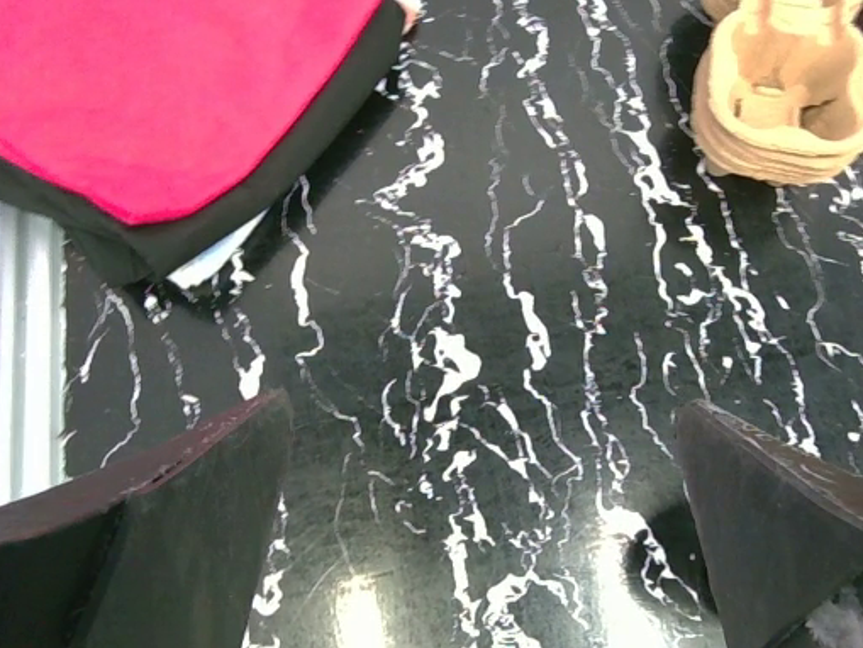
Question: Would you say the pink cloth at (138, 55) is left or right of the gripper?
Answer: Left.

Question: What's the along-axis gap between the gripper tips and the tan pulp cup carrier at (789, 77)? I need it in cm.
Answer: Approximately 33.6cm.

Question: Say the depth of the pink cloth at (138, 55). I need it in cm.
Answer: The depth is 41.2cm.

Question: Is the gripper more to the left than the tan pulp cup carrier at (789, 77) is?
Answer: yes

